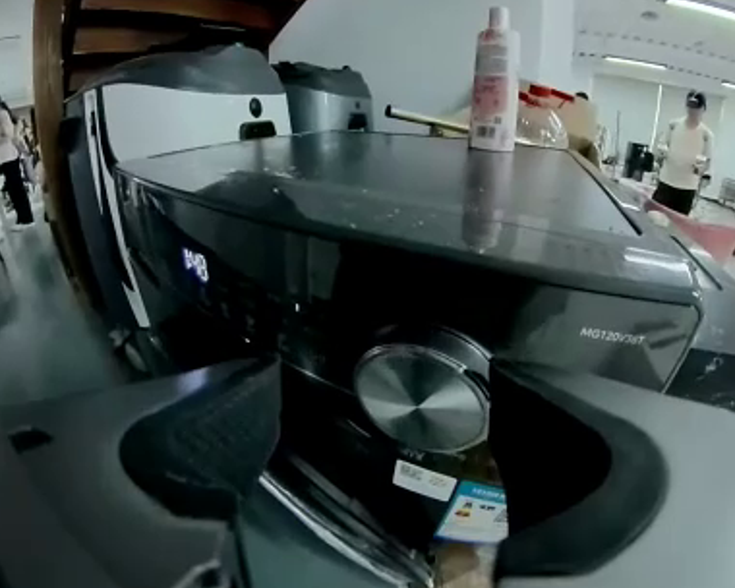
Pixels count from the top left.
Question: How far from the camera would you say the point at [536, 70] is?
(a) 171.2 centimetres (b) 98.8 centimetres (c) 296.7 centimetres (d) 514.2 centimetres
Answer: (b) 98.8 centimetres

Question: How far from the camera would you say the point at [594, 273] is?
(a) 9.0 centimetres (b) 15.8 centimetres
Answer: (a) 9.0 centimetres

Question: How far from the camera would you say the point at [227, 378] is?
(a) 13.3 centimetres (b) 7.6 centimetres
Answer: (b) 7.6 centimetres

